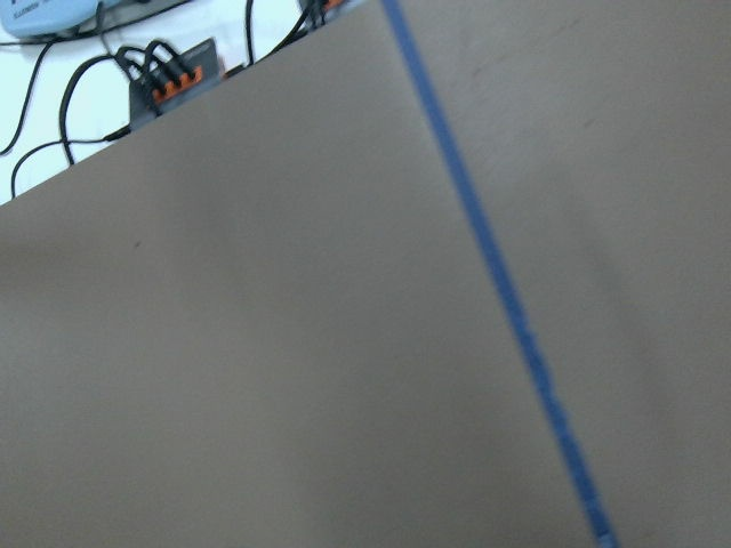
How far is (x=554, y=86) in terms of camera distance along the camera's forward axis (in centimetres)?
32.1

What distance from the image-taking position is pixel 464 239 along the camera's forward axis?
326 millimetres

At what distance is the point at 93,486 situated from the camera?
364 mm

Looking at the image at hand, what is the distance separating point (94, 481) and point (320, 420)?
0.17 metres

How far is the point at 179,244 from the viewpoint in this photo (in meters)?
0.38

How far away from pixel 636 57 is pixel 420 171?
14.3 centimetres

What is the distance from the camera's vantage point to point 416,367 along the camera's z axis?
1.058 ft

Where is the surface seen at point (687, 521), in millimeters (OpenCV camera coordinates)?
(169, 131, 277)

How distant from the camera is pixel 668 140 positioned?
30.4cm

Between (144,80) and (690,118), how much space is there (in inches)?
15.59

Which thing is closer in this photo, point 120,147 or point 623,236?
point 623,236

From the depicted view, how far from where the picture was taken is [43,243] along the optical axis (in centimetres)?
40.5

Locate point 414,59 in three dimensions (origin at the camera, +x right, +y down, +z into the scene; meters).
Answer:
(0.031, -0.140, 0.349)

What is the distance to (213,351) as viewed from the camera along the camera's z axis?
1.173ft

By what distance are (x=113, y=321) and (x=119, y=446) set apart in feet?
0.29

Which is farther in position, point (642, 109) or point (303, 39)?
point (303, 39)

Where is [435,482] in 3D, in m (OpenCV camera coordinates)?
(0.040, 0.123, 0.310)

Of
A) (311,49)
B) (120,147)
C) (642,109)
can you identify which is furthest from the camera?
(120,147)

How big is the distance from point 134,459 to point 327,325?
0.16 m

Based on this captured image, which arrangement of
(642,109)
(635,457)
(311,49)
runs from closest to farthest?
(635,457), (642,109), (311,49)

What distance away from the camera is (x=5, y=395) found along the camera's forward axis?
393 millimetres

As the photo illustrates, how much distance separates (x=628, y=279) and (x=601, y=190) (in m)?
0.05
